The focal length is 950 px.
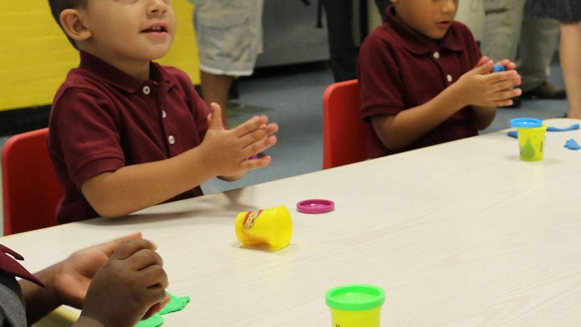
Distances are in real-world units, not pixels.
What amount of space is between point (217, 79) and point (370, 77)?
2256 mm

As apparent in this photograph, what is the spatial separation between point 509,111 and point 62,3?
392 centimetres

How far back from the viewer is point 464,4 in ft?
24.1

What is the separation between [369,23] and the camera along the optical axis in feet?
21.6

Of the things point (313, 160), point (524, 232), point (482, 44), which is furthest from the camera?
point (482, 44)

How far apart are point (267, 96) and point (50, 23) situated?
1.61 m

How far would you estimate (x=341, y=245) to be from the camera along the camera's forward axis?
133 centimetres

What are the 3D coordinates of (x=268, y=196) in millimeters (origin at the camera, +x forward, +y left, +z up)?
(1623, 38, -56)

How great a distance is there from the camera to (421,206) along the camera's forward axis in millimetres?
1523

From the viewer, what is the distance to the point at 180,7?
5482 mm

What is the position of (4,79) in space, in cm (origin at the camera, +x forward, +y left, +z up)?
(491, 150, 44)

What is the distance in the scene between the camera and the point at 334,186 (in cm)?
168

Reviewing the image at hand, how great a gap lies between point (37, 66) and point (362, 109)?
3160 millimetres

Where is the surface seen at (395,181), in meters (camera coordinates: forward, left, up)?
(1.69, -0.19, -0.03)

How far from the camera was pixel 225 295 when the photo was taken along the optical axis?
114 centimetres

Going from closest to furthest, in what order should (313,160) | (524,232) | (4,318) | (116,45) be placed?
(4,318) < (524,232) < (116,45) < (313,160)

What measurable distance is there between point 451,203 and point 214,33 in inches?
119

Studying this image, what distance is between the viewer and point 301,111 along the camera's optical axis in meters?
5.59

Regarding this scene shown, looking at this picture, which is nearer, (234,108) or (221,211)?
(221,211)

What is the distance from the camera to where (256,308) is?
1.09 metres

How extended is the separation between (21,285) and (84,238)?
0.25m

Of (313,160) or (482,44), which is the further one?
(482,44)

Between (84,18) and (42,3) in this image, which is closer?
(84,18)
